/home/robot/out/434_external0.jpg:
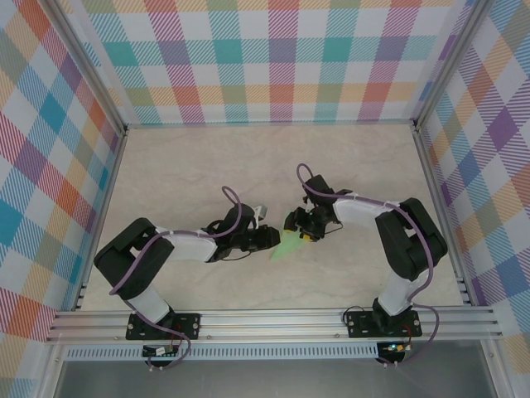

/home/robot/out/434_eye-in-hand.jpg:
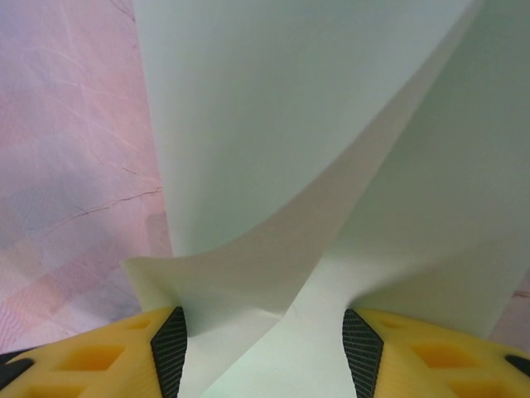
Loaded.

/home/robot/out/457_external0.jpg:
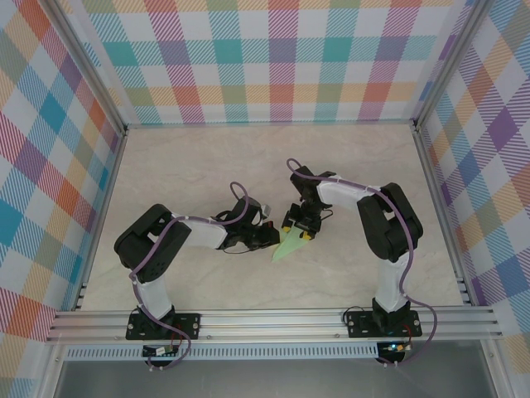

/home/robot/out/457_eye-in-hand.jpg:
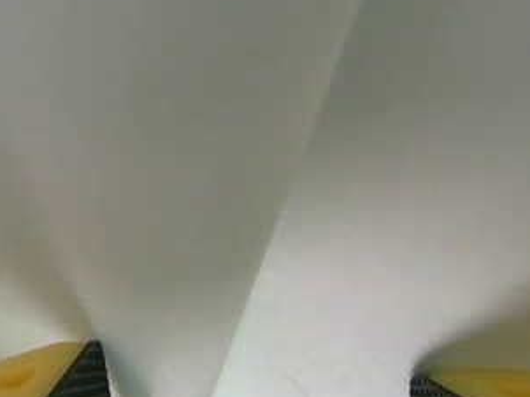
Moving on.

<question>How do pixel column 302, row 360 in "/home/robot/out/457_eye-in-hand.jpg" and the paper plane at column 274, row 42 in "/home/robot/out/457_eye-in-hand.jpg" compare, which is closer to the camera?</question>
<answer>The paper plane at column 274, row 42 in "/home/robot/out/457_eye-in-hand.jpg"</answer>
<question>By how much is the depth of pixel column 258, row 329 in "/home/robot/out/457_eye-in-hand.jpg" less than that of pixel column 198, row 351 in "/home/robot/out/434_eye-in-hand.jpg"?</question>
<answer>5.5 centimeters</answer>
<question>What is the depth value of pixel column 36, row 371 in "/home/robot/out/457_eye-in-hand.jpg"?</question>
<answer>8.3 centimeters</answer>
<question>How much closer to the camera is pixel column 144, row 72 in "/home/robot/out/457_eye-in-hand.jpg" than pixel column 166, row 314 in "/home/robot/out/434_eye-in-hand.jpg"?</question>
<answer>3.1 centimeters</answer>
